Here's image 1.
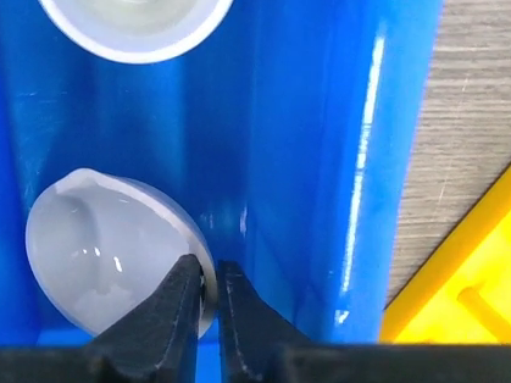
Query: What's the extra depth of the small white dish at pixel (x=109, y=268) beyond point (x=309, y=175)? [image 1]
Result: 37 mm
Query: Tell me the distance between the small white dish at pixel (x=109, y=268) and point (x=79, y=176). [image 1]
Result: 32 mm
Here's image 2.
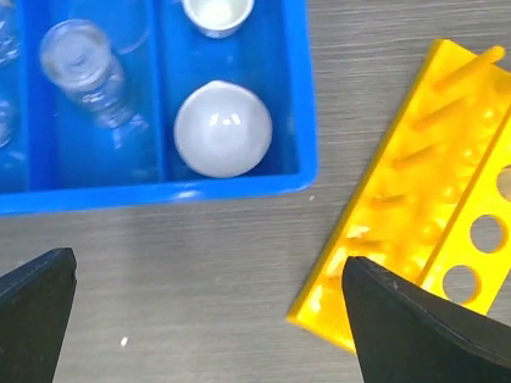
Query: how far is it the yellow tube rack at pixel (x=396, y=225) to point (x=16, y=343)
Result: 285 mm
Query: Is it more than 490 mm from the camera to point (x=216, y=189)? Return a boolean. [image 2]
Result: false
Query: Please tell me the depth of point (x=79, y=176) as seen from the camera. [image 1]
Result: 140 mm
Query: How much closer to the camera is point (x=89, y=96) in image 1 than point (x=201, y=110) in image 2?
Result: 183 mm
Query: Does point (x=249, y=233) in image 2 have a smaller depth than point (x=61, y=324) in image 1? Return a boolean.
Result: false
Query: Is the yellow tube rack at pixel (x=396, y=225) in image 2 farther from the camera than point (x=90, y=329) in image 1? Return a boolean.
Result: true
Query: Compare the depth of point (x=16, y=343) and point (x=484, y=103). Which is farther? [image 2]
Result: point (x=484, y=103)
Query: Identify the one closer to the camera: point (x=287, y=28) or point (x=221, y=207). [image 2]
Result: point (x=287, y=28)
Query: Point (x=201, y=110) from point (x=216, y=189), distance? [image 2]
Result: 85 mm
